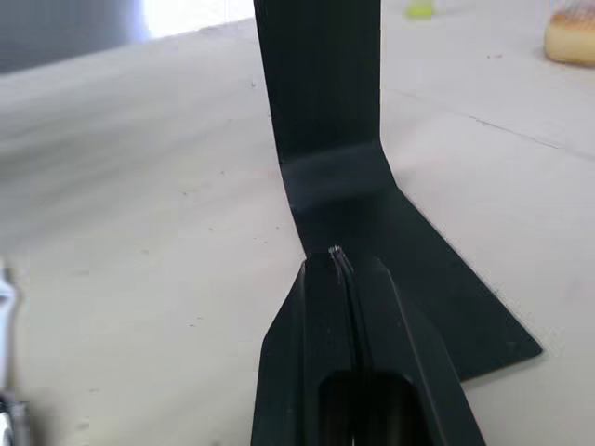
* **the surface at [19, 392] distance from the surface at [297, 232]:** 0.117 m.
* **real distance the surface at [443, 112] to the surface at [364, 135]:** 0.115 m.
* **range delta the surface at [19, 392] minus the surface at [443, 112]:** -0.135 m.
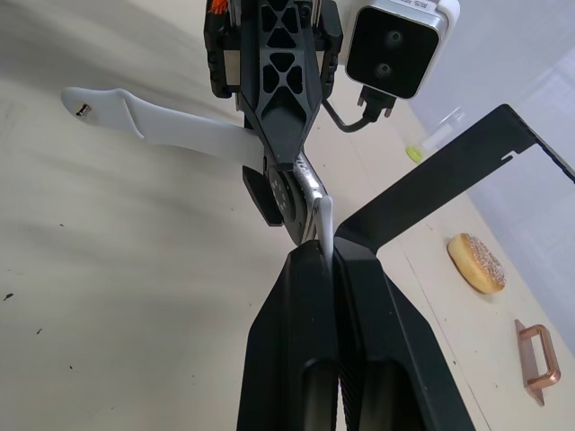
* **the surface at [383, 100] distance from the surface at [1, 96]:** 0.219 m.
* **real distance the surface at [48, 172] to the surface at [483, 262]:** 0.483 m.
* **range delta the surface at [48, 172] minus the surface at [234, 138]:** 0.064 m.
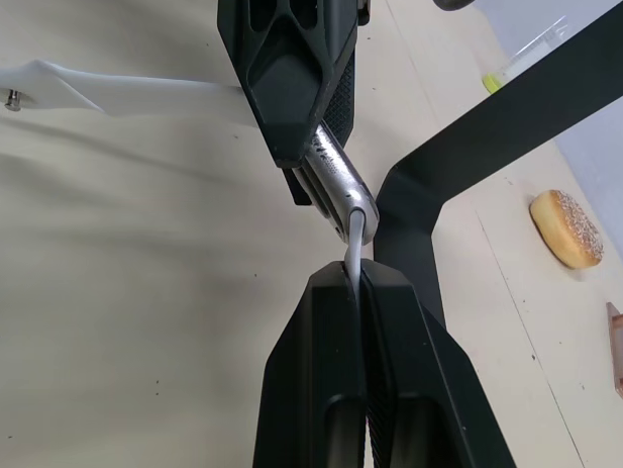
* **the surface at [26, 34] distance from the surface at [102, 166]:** 0.065 m.
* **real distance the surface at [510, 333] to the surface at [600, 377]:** 0.138 m.
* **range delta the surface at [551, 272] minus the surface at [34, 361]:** 0.277 m.
